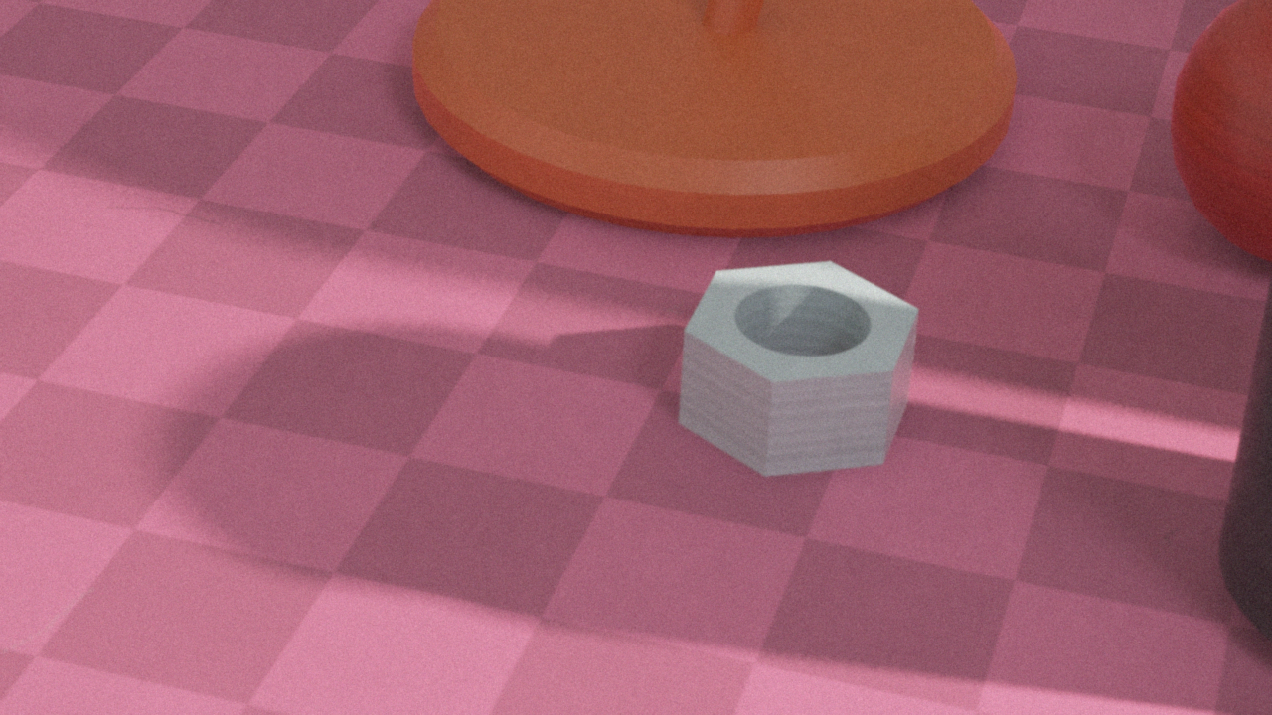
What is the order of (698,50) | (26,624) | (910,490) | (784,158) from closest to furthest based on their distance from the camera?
(26,624) < (910,490) < (784,158) < (698,50)

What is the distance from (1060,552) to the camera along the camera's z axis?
0.47m

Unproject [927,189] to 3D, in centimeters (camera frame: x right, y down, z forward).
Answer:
(6.1, -3.5, 56.8)

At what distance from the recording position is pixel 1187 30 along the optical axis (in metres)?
0.66

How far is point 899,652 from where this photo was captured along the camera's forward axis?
1.470 ft

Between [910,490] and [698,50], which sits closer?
[910,490]

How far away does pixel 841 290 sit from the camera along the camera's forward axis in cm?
50.5

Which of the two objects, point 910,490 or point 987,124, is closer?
point 910,490

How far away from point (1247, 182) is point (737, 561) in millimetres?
140

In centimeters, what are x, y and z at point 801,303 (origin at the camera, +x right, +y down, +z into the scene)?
(3.1, -1.0, 50.9)

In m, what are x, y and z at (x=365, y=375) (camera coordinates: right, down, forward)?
(-0.051, 0.003, 0.511)

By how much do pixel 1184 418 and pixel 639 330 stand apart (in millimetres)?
105

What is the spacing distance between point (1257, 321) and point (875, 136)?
86mm

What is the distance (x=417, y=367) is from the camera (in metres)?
0.52

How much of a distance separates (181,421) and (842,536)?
122mm

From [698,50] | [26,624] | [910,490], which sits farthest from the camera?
[698,50]

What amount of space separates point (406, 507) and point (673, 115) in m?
0.13

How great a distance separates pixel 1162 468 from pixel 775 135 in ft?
0.37

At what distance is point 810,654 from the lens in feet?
1.47

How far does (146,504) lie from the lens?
474 millimetres

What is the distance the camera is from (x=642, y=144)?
0.56 metres

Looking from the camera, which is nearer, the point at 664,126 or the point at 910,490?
the point at 910,490

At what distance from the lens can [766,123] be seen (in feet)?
1.86
